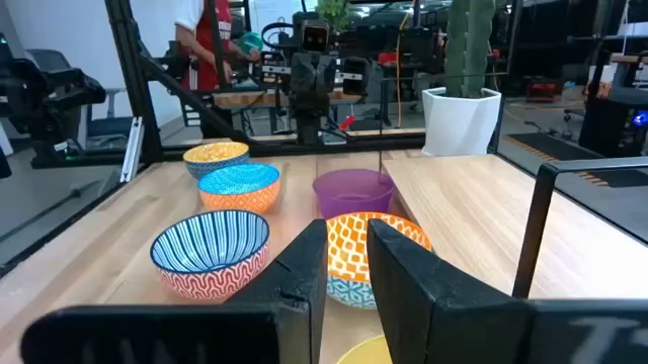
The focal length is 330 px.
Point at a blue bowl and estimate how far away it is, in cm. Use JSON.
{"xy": [210, 251], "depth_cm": 38.0}
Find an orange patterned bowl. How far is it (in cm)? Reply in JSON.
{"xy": [349, 289], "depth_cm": 27.6}
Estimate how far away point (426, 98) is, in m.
0.623
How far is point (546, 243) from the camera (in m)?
0.313
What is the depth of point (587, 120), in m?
3.438
